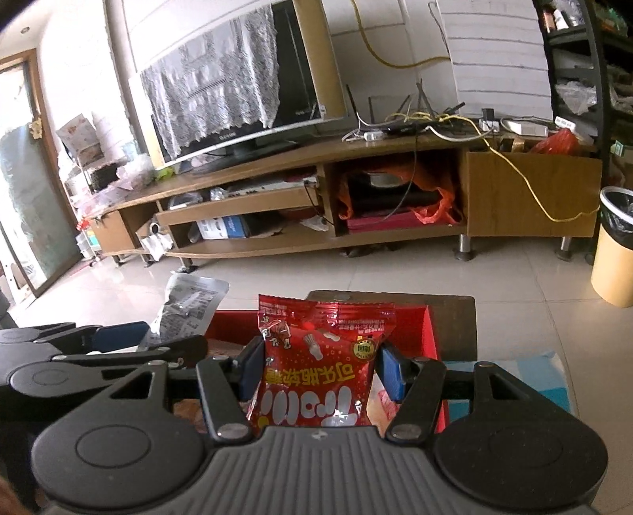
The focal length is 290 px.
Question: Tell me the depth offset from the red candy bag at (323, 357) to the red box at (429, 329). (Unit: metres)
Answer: 0.141 meters.

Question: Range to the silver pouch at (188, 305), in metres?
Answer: 0.202 meters.

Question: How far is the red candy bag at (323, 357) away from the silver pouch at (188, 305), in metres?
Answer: 0.124 meters.

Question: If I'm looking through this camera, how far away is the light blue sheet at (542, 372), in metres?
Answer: 0.239 meters.

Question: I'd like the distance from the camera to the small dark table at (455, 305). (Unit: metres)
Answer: 0.387 meters.

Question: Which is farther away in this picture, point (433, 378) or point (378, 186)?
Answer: Point (378, 186).

